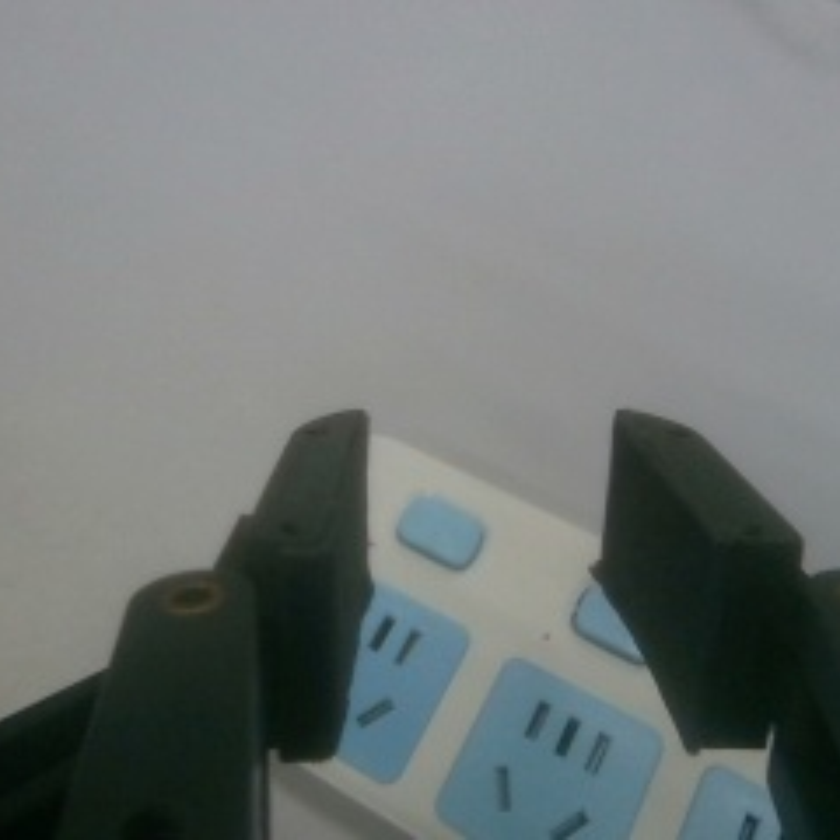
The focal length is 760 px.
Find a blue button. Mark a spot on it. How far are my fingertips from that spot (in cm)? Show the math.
Where the fingertips would meet: at (482, 464), depth ~ 11.2 cm
Blue button: at (442, 530), depth ~ 16.7 cm
Ahead = object depth - fingertip depth = 16.7 - 11.2 = 5.5 cm
Right of the fingertips ~ -0.4 cm
Down from the fingertips ~ 1.8 cm
Straight-line distance = sqrt(ahead**2 + right**2 + down**2) = sqrt(5.5**2 + (-0.4)**2 + 1.8**2) = 5.8 cm
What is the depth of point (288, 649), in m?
0.073
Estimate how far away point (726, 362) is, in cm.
21.7
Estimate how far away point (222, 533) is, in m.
0.201
